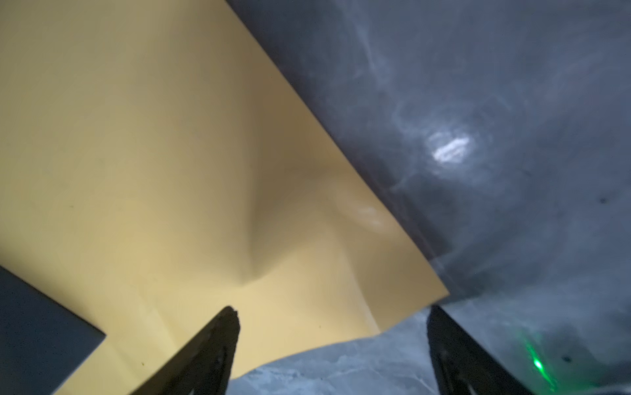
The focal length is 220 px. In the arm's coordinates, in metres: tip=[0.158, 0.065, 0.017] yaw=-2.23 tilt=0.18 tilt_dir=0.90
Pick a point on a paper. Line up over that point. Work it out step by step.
Paper: at (185, 199)
Going straight down, the gripper lands at: (330, 295)
Error right in the image ≈ -0.063 m
Error up in the image ≈ 0.044 m
Image right, in the arm's axes = (cos(yaw), sin(yaw)) = (cos(-2.23), sin(-2.23)) = (-0.612, -0.790)
Image up, in the arm's axes = (-sin(yaw), cos(yaw)) = (0.790, -0.612)
Move = error right × image right + error up × image up = -0.063 × (-0.612, -0.790) + 0.044 × (0.790, -0.612) = (0.073, 0.023) m
Goal = tip + move = (0.158, 0.065) + (0.073, 0.023) = (0.231, 0.088) m
Distance to move = √(0.073² + 0.023²) = 0.077 m
Lined up before moving (within 0.02 m)? 0.077 ≥ 0.02, so no
